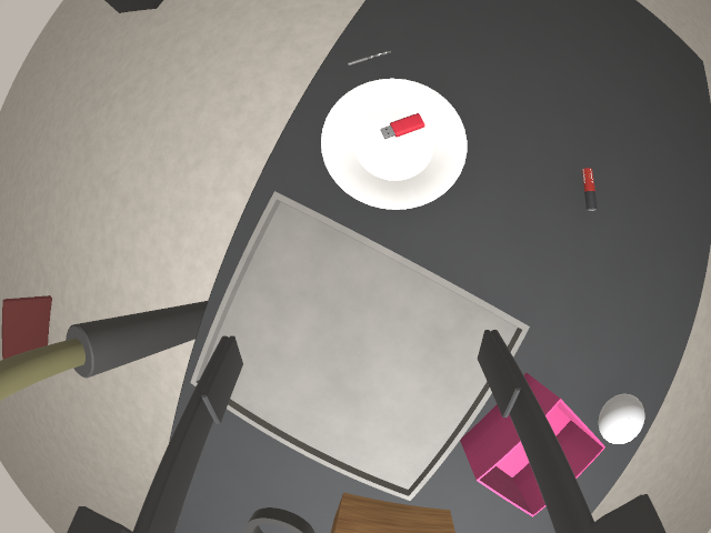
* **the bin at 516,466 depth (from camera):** 29.6 cm.
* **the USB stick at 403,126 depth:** 30.2 cm.
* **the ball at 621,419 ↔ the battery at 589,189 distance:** 27.7 cm.
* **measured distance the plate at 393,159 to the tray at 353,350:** 20.6 cm.
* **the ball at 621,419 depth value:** 23.5 cm.
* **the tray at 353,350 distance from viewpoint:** 31.7 cm.
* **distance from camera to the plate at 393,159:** 31.2 cm.
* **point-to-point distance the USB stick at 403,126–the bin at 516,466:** 43.1 cm.
